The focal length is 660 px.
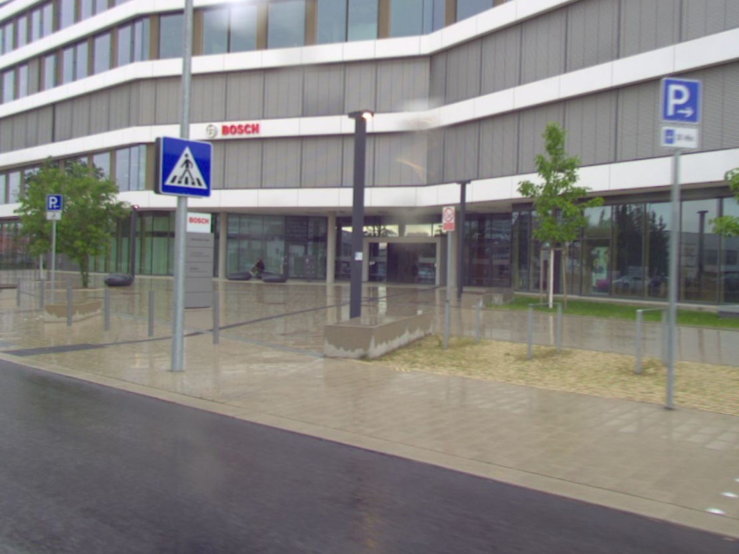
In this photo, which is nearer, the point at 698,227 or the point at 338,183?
the point at 698,227

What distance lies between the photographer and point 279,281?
41170mm

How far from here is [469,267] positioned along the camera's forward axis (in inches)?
1638

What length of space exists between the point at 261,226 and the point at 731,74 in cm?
4239

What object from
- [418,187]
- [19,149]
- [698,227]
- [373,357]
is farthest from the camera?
[19,149]

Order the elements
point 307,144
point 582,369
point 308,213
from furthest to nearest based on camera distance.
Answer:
point 308,213
point 307,144
point 582,369

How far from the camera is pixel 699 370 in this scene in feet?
29.1

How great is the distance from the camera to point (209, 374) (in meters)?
20.8

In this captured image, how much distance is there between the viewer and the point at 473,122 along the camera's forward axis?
114 feet

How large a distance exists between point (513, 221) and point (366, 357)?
3768 cm

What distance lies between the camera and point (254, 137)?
40754mm

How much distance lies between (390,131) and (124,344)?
28080 millimetres

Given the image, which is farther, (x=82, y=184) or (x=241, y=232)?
(x=241, y=232)

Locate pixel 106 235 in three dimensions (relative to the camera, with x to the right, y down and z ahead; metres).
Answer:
(-12.84, -2.00, 32.15)

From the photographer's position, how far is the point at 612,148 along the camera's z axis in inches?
1098

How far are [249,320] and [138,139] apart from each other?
30864mm

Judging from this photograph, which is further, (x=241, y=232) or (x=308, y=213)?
(x=241, y=232)

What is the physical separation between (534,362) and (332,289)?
3369 cm

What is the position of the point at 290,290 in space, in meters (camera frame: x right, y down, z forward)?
(-5.68, 0.91, 47.64)

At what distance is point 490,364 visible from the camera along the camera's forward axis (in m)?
9.49

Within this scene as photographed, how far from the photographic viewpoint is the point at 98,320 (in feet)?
56.6

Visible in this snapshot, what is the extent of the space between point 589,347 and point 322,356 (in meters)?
4.64

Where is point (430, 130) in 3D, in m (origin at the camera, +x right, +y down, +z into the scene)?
(3.39, -8.03, 37.19)
